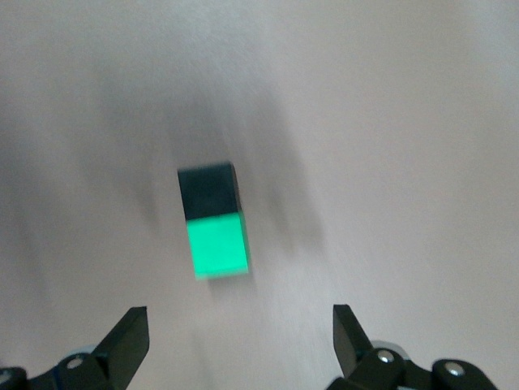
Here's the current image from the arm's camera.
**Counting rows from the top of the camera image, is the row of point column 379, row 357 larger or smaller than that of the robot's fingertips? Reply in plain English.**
The row number is larger for point column 379, row 357.

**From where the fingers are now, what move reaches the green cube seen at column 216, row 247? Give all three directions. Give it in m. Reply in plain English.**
Estimate: 0.017 m to the left, 0.025 m up and 0.032 m forward.

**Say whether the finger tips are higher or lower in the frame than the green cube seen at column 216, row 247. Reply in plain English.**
The finger tips are lower in the frame.

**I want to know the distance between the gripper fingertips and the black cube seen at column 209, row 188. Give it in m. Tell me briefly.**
approx 0.074 m

